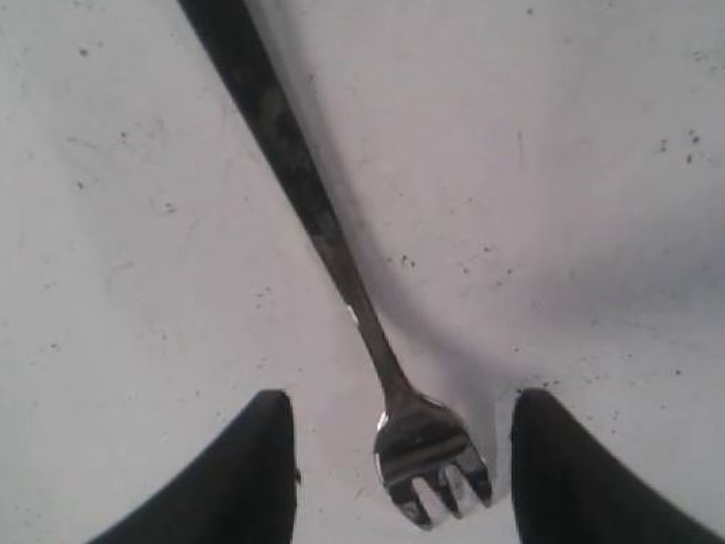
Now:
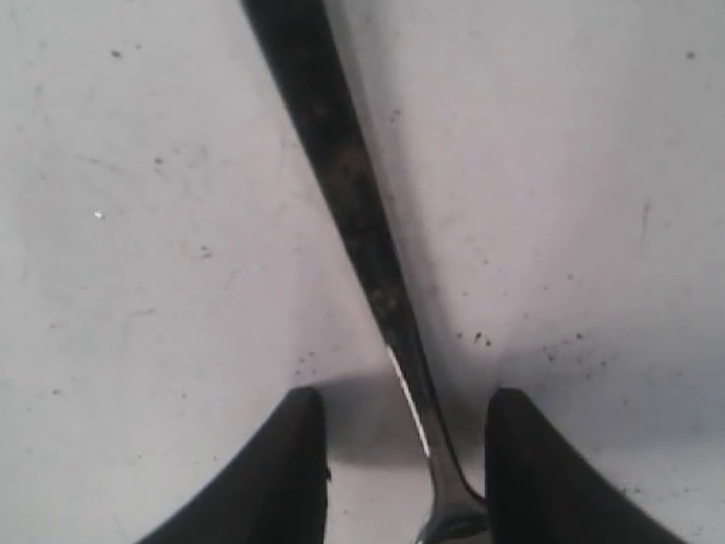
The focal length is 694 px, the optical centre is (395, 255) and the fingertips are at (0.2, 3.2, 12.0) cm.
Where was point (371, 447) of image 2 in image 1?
[327, 368]
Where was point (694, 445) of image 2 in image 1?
[595, 335]
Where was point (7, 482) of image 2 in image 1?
[17, 436]
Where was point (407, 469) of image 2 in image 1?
[360, 384]
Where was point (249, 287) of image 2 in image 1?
[209, 235]
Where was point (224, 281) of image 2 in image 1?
[187, 232]
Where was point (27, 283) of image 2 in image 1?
[23, 249]
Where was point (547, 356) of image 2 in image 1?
[463, 270]
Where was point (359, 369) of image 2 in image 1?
[309, 298]
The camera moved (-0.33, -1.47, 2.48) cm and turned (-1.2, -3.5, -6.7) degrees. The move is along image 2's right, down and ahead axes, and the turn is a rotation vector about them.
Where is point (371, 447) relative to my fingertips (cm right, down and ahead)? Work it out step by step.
Same point in image 1: (327, 368)
Lens distortion: small
Without the rotation = (327, 368) rotated by (1.2, 3.5, 6.7) degrees = (358, 347)
Shift in y = 347 - 447 = -100 px
Pixels from centre = 347 - 255 = 92 px
Depth = (focal length × move down - pixels from centre × move ahead) / shift = (694 × (-1.47) - 92 × 2.48) / (-100) = (-1020.18 - 228.16) / (-100) = -1248.34 / (-100) = 12.5 cm
Right of the camera = (x - centre x) × depth / focal length = (371 - 395) × 12.5 / 694 = -0.4 cm
Down from the camera = (y - centre y) × depth / focal length = (447 - 255) × 12.5 / 694 = 3.5 cm
From the fingertips = (right, down, depth) - fingertips = (-0.4, 3.5, 12.5) - (0.2, 3.2, 12.0) = (-0.6, 0.3, 0.5) cm
Between the fingers? yes
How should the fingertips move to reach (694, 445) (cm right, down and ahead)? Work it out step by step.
Same point in image 1: (595, 335)
Lens distortion: small
Without the rotation = (595, 335) rotated by (1.2, 3.5, 6.7) degrees = (631, 347)
Shift in y = 347 - 445 = -98 px
Pixels from centre = 347 - 255 = 92 px
Depth = (focal length × move down - pixels from centre × move ahead) / shift = (694 × (-1.47) - 92 × 2.48) / (-98) = (-1020.18 - 228.16) / (-98) = -1248.34 / (-98) = 12.7 cm
Right of the camera = (x - centre x) × depth / focal length = (694 - 395) × 12.7 / 694 = 5.5 cm
Down from the camera = (y - centre y) × depth / focal length = (445 - 255) × 12.7 / 694 = 3.5 cm
From the fingertips = (right, down, depth) - fingertips = (5.5, 3.5, 12.7) - (0.2, 3.2, 12.0) = (5.3, 0.3, 0.7) cm
Between the fingers? no
